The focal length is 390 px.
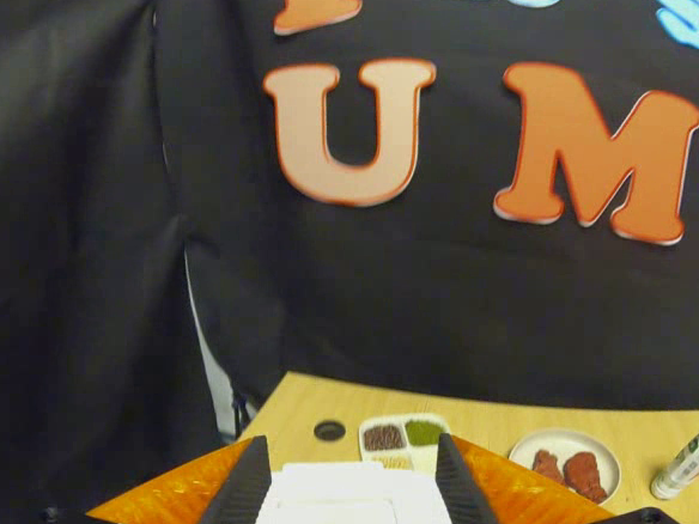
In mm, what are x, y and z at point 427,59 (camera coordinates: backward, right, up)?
(-566, 132, 401)

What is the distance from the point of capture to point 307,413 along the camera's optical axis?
676 mm

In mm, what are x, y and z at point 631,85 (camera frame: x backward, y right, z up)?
(-447, 468, 354)

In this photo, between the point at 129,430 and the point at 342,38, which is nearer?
the point at 342,38

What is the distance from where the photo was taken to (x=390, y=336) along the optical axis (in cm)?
81.4

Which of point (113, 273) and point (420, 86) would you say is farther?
point (113, 273)

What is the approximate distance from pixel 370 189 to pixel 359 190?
2.2 centimetres

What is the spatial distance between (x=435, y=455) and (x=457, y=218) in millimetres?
463

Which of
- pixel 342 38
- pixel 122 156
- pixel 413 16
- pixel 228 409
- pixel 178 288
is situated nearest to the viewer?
pixel 413 16

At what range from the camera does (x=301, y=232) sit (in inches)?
31.72

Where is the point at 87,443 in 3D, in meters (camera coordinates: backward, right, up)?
(-0.593, -0.572, -0.427)

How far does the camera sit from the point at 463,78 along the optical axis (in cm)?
55.8

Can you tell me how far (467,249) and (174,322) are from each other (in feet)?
2.392

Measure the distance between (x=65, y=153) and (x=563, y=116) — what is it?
2.874 ft

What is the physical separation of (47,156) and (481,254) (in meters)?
0.825

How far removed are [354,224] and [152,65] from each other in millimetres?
668

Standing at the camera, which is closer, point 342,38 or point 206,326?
point 342,38

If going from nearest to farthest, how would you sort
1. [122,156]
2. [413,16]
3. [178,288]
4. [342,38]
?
[413,16], [342,38], [122,156], [178,288]

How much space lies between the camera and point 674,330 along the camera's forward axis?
1.803ft

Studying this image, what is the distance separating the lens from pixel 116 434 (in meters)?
0.684

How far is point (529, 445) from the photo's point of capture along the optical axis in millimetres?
527

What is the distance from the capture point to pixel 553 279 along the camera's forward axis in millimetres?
627

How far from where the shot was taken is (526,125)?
1.798ft
